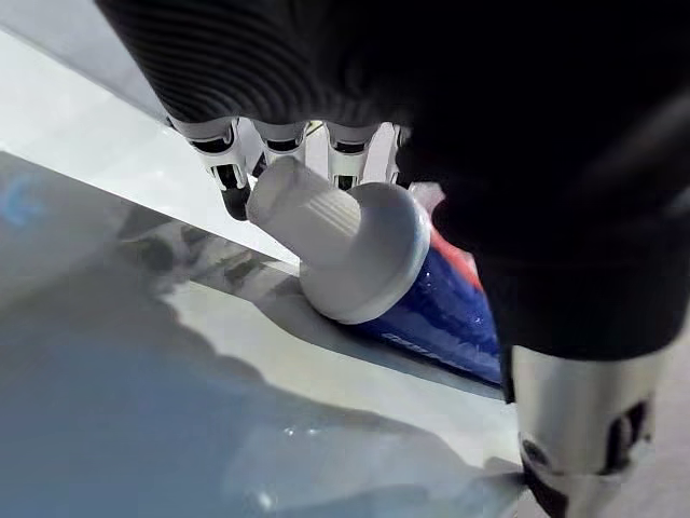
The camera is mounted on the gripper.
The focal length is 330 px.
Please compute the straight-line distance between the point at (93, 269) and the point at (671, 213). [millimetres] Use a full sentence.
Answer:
The real-world distance between the point at (93, 269) and the point at (671, 213) is approximately 142 millimetres.
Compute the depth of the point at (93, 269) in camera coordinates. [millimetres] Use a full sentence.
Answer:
From the lens, the point at (93, 269) is about 104 millimetres away.
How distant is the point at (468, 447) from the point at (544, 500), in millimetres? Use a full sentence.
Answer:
The point at (544, 500) and the point at (468, 447) sit about 33 millimetres from each other.
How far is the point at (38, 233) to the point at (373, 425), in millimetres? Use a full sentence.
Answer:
The real-world distance between the point at (38, 233) and the point at (373, 425) is approximately 115 millimetres.
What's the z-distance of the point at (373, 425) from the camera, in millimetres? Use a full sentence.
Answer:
The distance from the camera to the point at (373, 425) is 107 millimetres.
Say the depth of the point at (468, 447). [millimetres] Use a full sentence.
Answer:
Seen from the camera, the point at (468, 447) lies at a depth of 128 millimetres.
